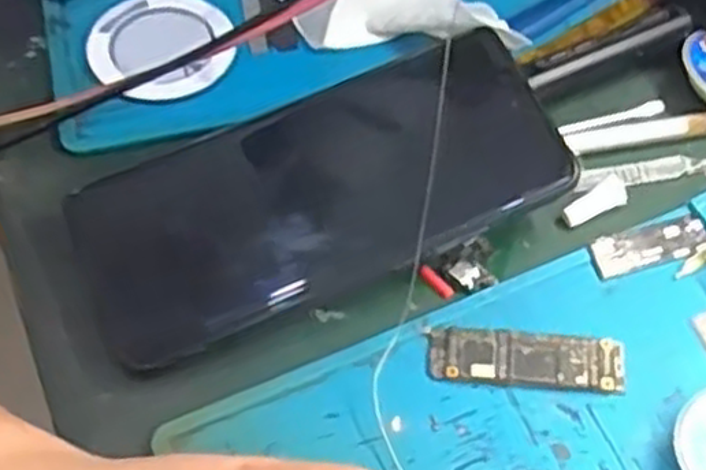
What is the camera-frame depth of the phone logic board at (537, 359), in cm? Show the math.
Edges: (426, 352), (625, 367)
Real size parallel to the image plane ≈ 6.6 cm
Size in pixels = √((625 - 426)² + (367 - 352)²) = 200 px
Focal length ≈ 910 px
Depth = focal length × real size / size in pixels = 910 × 6.6 / 200 = 30.0 cm
